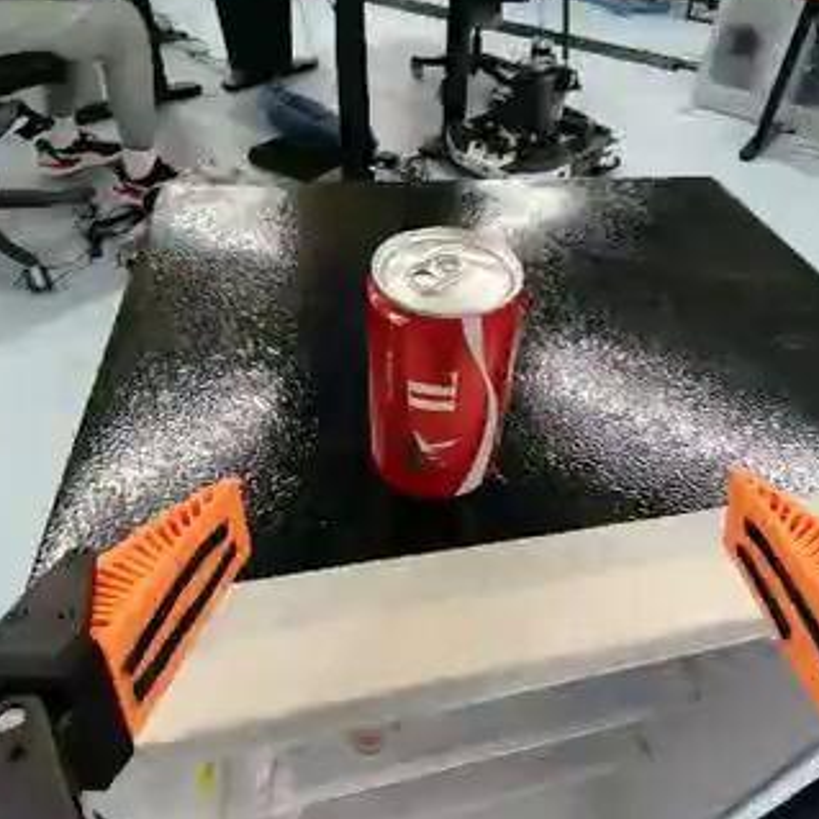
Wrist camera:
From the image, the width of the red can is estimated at 54 millimeters.
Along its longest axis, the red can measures 109 millimeters.
